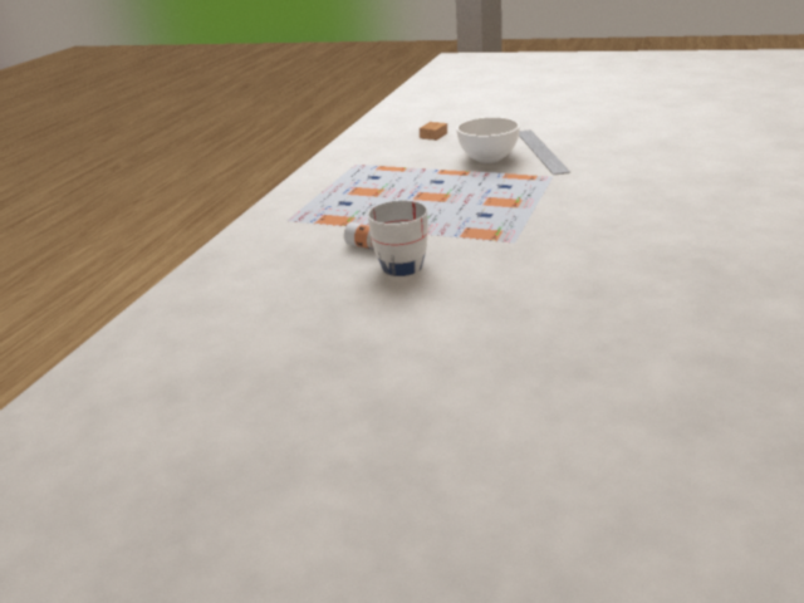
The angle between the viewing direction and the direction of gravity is 60 degrees.
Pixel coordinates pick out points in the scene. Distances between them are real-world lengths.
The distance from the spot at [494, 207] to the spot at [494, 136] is 14.5 cm.
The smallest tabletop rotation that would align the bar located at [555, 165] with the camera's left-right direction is 83 degrees.
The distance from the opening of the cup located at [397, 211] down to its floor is 5.7 cm.
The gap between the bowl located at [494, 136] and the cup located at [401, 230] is 27.0 cm.
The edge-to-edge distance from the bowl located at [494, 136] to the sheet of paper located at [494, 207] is 2.4 cm.
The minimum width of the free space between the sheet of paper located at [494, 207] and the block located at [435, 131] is 12.3 cm.
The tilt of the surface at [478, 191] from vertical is 90 degrees.
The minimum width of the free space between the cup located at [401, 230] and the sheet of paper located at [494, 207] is 5.8 cm.
